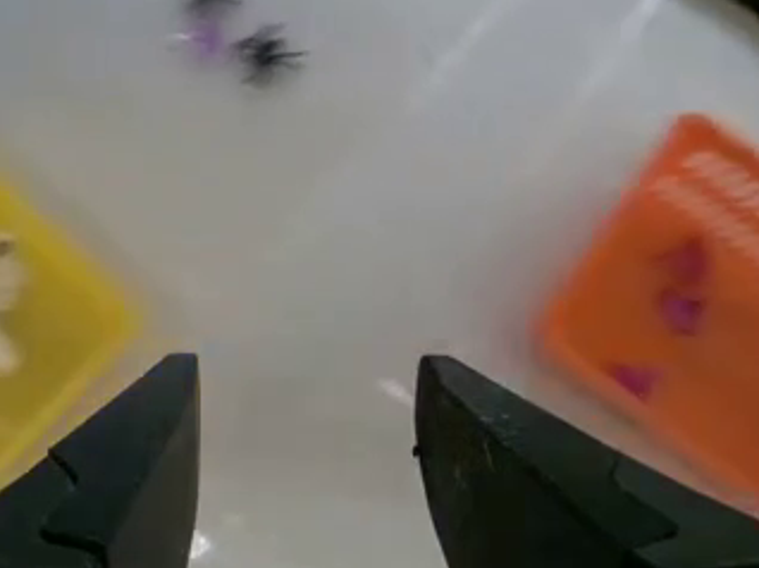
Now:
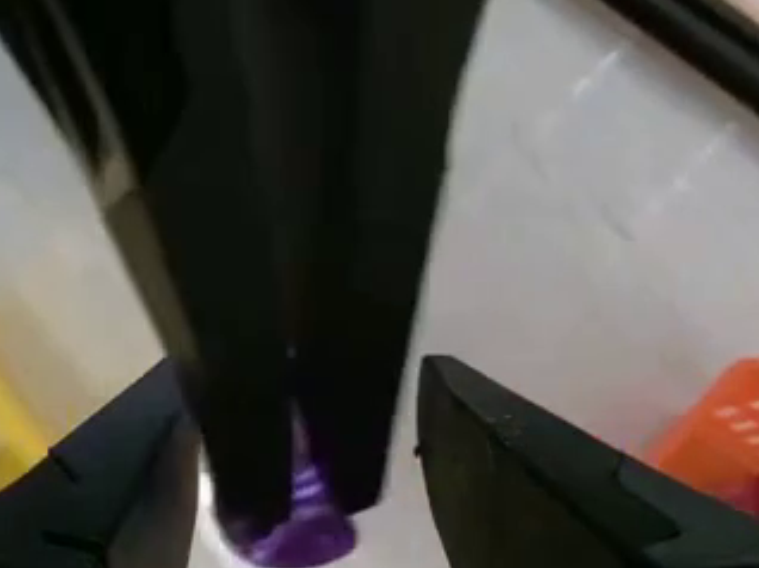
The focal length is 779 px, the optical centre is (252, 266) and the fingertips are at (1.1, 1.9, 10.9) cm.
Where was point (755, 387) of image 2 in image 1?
[693, 143]
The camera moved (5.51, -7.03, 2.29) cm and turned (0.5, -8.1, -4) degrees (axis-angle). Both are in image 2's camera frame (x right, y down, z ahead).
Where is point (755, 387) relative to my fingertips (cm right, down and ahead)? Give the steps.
In image 1: (693, 143)
Lens distortion: small
With the camera's turn undone = (693, 143) rotated by (-0.5, 8.1, 4) degrees = (860, 176)
Shift in y = 176 - 387 = -211 px
Pixels from centre = 176 - 266 = -90 px
Depth = (focal length · move down - pixels from centre · move ahead) / shift = (779 · (-7.03) - (-90) · 2.29) / (-211) = (-5476.37 - (-206.1)) / (-211) = -5270.27 / (-211) = 25.0 cm
Right of the camera ≈ 16.3 cm
Down from the camera ≈ 3.9 cm
From the fingertips = (right, down, depth) - fingertips = (16.3, 3.9, 25.0) - (1.1, 1.9, 10.9) = (15.2, 2.0, 14.1) cm
Between the fingers? no
